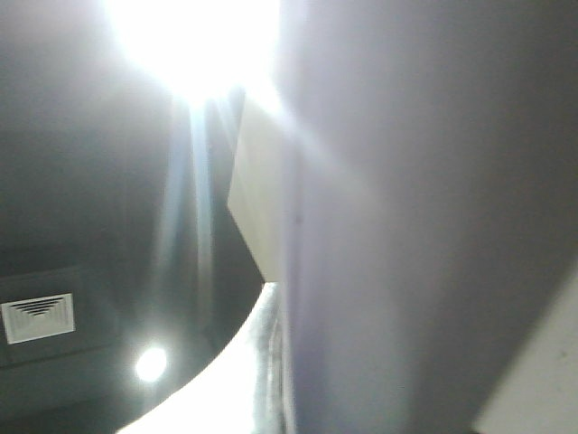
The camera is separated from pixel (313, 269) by 8.3 cm.
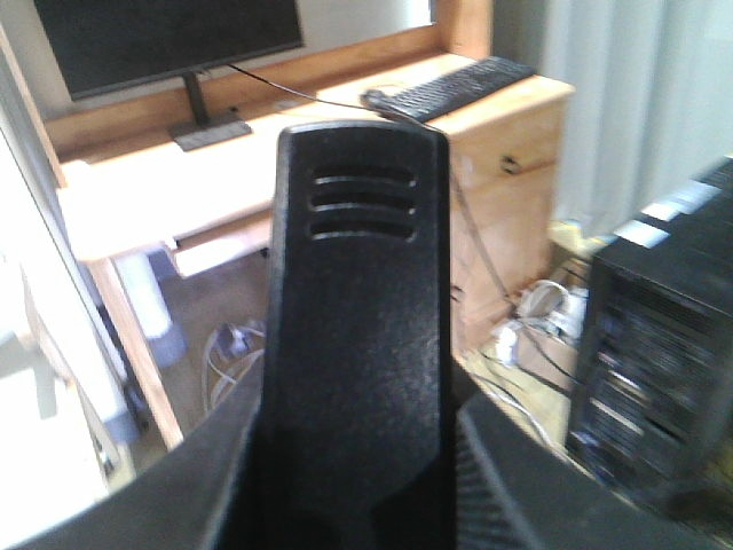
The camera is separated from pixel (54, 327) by 124.0 cm.
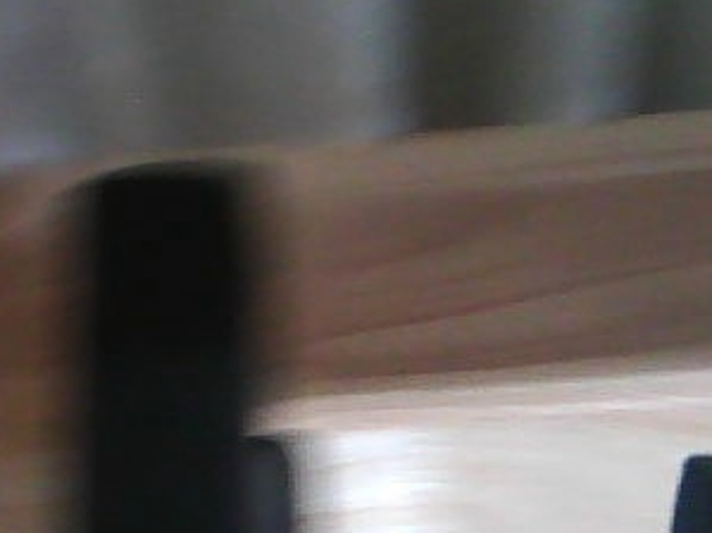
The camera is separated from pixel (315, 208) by 31.2 cm.
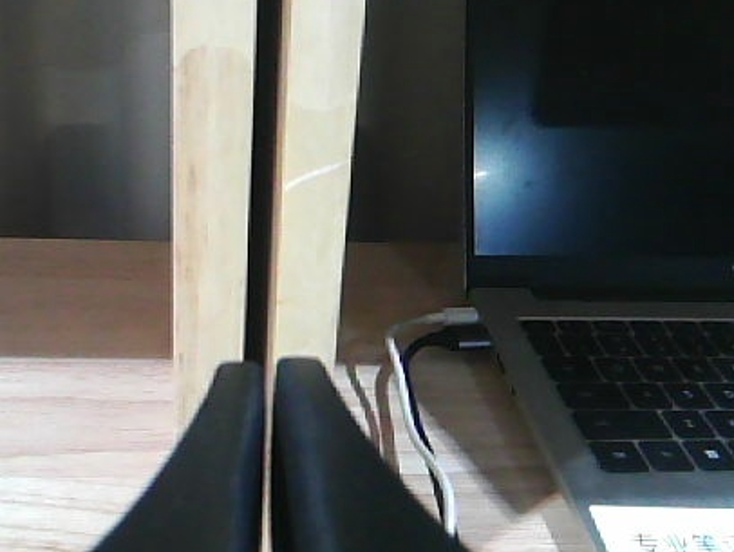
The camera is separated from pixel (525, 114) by 46.9 cm.
